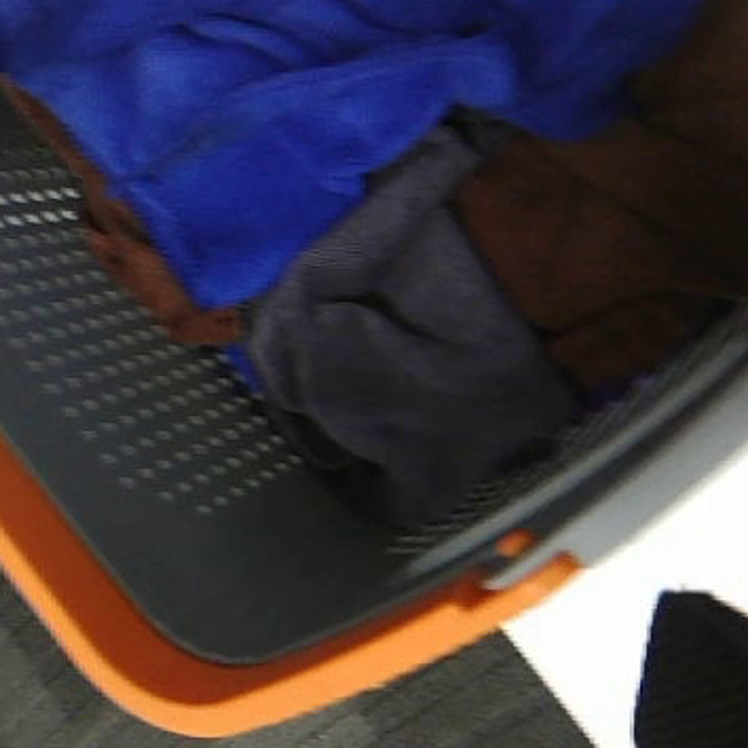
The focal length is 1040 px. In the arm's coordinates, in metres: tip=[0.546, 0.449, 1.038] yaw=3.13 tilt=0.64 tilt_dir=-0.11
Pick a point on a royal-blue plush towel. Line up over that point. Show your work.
Royal-blue plush towel: at (298, 87)
Spot straight below the gripper: (718, 307)
Gap right in the image ≈ -0.126 m
Gap up in the image ≈ 0.062 m
Image right, in the arm's axes = (cos(yaw), sin(yaw)) = (cos(3.13), sin(3.13)) = (-1.000, 0.012)
Image up, in the arm's axes = (-sin(yaw), cos(yaw)) = (-0.012, -1.000)
Move = gap right · image right + gap up · image up = -0.126 · (-1.000, 0.012) + 0.062 · (-0.012, -1.000) = (0.125, -0.064) m
New position = tip + move = (0.546, 0.449) + (0.125, -0.064) = (0.671, 0.385) m
Distance to move = √(0.125² + (-0.064)²) = 0.140 m
Already lined up (within 0.02 m)? 0.140 ≥ 0.02, so no
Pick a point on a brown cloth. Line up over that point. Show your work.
Brown cloth: at (656, 212)
Spot straight below the gripper: (718, 307)
Gap right in the image ≈ -0.023 m
Gap up in the image ≈ 0.026 m
Image right, in the arm's axes = (cos(yaw), sin(yaw)) = (cos(3.13), sin(3.13)) = (-1.000, 0.012)
Image up, in the arm's axes = (-sin(yaw), cos(yaw)) = (-0.012, -1.000)
Move = gap right · image right + gap up · image up = -0.023 · (-1.000, 0.012) + 0.026 · (-0.012, -1.000) = (0.023, -0.026) m
New position = tip + move = (0.546, 0.449) + (0.023, -0.026) = (0.569, 0.423) m
Distance to move = √(0.023² + (-0.026)²) = 0.035 m
Already lined up (within 0.02 m)? 0.035 ≥ 0.02, so no
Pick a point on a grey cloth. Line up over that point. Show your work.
Grey cloth: at (404, 360)
Spot straight below the gripper: (718, 307)
Gap right in the image ≈ -0.089 m
Gap up in the image ≈ -0.026 m
Image right, in the arm's axes = (cos(yaw), sin(yaw)) = (cos(3.13), sin(3.13)) = (-1.000, 0.012)
Image up, in the arm's axes = (-sin(yaw), cos(yaw)) = (-0.012, -1.000)
Move = gap right · image right + gap up · image up = -0.089 · (-1.000, 0.012) + (-0.026) · (-0.012, -1.000) = (0.089, 0.025) m
New position = tip + move = (0.546, 0.449) + (0.089, 0.025) = (0.635, 0.474) m
Distance to move = √(0.089² + 0.025²) = 0.092 m
Already lined up (within 0.02 m)? 0.092 ≥ 0.02, so no
